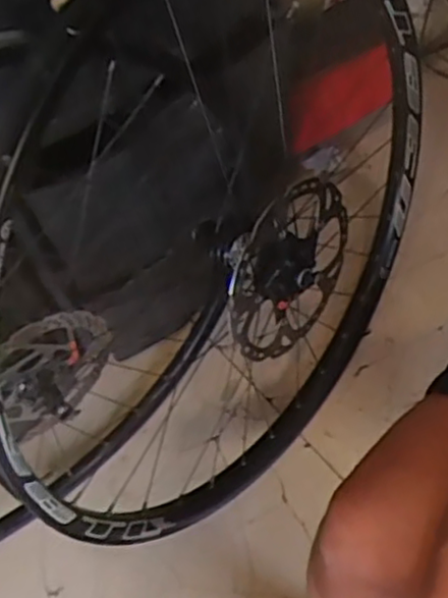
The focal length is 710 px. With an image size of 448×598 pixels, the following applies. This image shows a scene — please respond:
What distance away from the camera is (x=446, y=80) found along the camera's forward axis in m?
1.148

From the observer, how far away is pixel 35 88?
0.487 metres

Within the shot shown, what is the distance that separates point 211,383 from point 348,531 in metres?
0.537

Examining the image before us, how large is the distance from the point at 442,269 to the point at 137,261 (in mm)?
456

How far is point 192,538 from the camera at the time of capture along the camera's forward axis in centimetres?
85.2

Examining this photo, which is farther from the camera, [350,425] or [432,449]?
[350,425]

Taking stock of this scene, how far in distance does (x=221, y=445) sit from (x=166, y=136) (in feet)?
1.327

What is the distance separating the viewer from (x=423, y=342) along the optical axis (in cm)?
93.7

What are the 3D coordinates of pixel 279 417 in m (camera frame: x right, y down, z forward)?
(0.070, 0.149, 0.899)

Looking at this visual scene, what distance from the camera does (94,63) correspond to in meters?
0.513

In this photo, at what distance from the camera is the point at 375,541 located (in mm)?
380

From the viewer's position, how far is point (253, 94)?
0.659m

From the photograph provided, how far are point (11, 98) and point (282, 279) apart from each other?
27.3 cm

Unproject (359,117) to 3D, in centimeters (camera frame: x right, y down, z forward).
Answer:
(19.2, -25.6, 100.1)

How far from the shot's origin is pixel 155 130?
633 millimetres

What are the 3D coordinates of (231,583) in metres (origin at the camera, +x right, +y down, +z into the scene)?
(0.009, 0.328, 0.824)

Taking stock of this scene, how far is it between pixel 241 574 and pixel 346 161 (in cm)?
60.5

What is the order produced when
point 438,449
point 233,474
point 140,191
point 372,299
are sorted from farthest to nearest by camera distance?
point 372,299, point 233,474, point 140,191, point 438,449

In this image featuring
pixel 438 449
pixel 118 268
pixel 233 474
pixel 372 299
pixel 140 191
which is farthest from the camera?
pixel 372 299

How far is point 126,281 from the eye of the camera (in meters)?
0.784

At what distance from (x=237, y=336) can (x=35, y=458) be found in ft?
1.215

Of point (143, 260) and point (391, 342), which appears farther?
point (391, 342)
